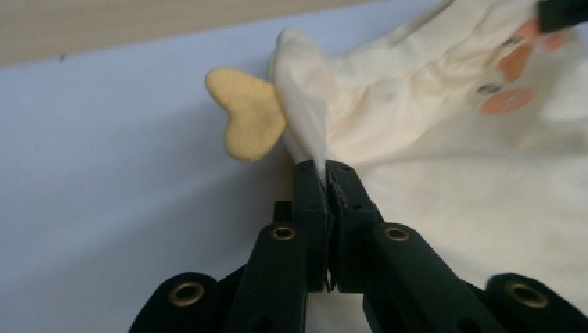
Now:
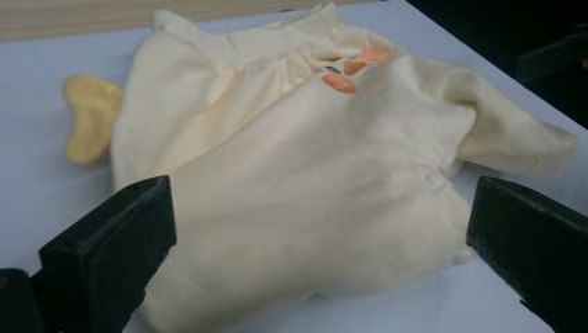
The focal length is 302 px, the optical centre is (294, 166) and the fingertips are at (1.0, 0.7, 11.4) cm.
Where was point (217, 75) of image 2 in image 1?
[338, 97]
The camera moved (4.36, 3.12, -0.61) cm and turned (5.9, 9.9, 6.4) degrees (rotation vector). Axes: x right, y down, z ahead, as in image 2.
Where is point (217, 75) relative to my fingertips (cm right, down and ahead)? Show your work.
Match in image 1: (338, 97)
Lens distortion: small
Corrected for the turn = (338, 97) rotated by (-5.9, -9.9, -6.4) degrees = (279, 128)
Disparity in x = 279 − 217 = 62 px
Pixels from centre = 279 − 294 = -15 px
Depth = (focal length × move right − pixels from centre × move ahead) ÷ disparity = (302 × 4.36 − (-15) × (-0.61)) ÷ 62 = (1316.72 − 9.15) ÷ 62 = 1307.57 ÷ 62 = 21.1 cm
Right of the camera = (x − centre x) × depth ÷ focal length = (217 − 294) × 21.1 ÷ 302 = -5.4 cm
Down from the camera = (y − centre y) × depth ÷ focal length = (75 − 166) × 21.1 ÷ 302 = -6.4 cm
From the fingertips = (right, down, depth) − fingertips = (-5.4, -6.4, 21.1) − (1.0, 0.7, 11.4) = (-6.4, -7.1, 9.7) cm
If I closed now, would that point be between the fingertips? no
